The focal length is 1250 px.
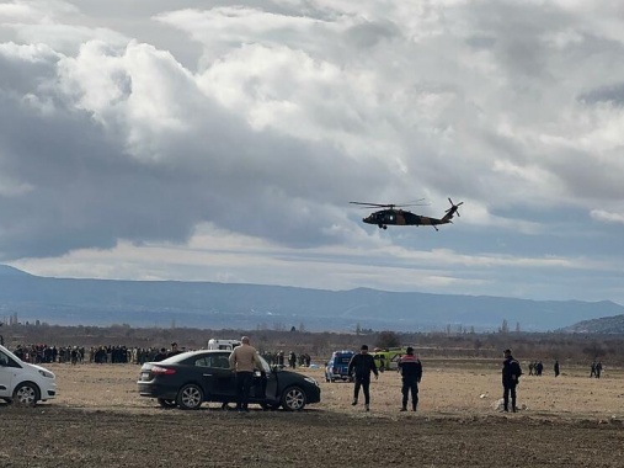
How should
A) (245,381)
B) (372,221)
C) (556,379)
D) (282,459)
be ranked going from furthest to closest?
(556,379) → (372,221) → (245,381) → (282,459)

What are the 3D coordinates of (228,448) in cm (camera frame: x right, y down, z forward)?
(-138, 355, 2058)

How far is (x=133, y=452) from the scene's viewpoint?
19.6m

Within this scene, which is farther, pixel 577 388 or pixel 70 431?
pixel 577 388

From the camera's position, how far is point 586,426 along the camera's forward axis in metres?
27.4

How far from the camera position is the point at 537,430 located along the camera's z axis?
85.4ft

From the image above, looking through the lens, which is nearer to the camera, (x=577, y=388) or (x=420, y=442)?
(x=420, y=442)

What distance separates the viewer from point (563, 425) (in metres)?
27.6

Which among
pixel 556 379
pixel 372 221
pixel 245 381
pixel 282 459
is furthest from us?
pixel 556 379

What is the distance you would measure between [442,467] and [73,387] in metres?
27.8

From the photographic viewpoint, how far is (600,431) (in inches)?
1029

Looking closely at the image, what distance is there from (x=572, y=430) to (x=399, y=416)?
4096 mm

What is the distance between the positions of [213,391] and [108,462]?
1065 cm

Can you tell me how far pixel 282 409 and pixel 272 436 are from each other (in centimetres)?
705

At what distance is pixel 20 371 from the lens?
28360 mm

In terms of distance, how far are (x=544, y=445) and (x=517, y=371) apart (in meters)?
9.22

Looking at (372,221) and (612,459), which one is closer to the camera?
(612,459)

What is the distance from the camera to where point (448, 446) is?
21952 mm

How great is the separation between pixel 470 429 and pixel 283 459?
725 centimetres

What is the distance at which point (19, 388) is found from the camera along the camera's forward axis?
2833 cm

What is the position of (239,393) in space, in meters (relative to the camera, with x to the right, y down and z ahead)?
(-1.67, 3.66, 28.59)

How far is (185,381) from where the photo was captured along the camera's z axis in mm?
28748

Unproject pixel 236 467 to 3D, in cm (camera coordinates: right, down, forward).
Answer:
(-110, 342, 1827)
